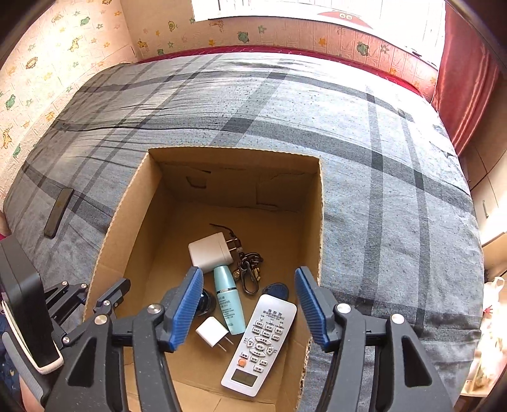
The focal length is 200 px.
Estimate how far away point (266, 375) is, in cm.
17.5
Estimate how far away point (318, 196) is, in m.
0.179
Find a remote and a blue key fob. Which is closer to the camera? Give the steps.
Remote: pixel (260, 342), depth ~ 19.2 cm
Blue key fob: pixel (276, 291), depth ~ 23.4 cm
Compare the depths: 19.2 < 23.4
Closer to the camera: remote
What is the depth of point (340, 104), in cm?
41.7
